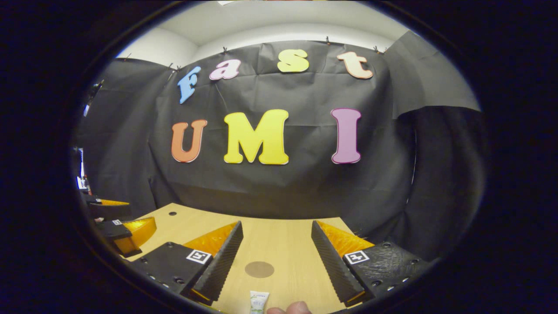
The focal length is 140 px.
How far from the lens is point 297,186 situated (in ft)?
2.264

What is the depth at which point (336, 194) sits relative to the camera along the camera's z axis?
2.223ft

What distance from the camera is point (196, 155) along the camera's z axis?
683mm

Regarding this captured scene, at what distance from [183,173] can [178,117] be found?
0.417 metres

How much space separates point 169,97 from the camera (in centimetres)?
66.7

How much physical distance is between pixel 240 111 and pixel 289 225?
719 mm

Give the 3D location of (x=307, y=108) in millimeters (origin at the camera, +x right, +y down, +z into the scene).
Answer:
(135, -286, 633)

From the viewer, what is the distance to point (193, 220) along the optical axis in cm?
60.9

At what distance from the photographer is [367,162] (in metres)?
0.633

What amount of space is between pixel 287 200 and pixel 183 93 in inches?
40.02

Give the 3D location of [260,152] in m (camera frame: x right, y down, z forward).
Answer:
(-0.094, -0.043, 0.686)

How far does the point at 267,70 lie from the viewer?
640 millimetres

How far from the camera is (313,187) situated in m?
0.685

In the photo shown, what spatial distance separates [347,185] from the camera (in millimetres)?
664

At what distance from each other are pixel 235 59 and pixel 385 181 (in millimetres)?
1264

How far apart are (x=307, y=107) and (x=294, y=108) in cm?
6.0

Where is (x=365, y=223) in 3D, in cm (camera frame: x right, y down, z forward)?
(53.6, 44.8, 67.4)

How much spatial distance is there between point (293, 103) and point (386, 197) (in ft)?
2.684
